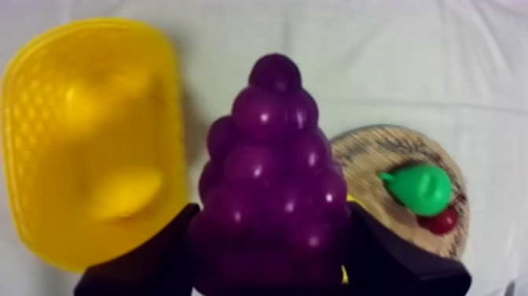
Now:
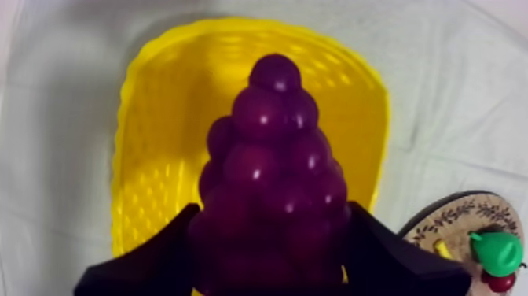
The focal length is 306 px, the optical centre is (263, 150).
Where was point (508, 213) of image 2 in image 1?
[423, 144]
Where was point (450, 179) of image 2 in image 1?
[329, 120]
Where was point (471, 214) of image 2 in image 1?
[368, 152]
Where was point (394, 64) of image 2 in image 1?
[232, 27]
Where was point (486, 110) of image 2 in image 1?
[357, 43]
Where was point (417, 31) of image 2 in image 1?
out of view
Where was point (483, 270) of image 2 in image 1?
[414, 213]
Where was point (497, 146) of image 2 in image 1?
[384, 75]
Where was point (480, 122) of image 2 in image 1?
[351, 56]
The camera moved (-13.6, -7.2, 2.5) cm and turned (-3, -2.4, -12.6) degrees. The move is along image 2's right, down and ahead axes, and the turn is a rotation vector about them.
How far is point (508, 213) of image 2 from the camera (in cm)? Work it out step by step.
Match in image 1: (423, 144)
Lens distortion: too large to triangulate
Depth by eye ~ 33.8 cm
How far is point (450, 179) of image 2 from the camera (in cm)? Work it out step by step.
Match in image 1: (329, 120)
Lens distortion: too large to triangulate
Depth by eye ~ 33.5 cm
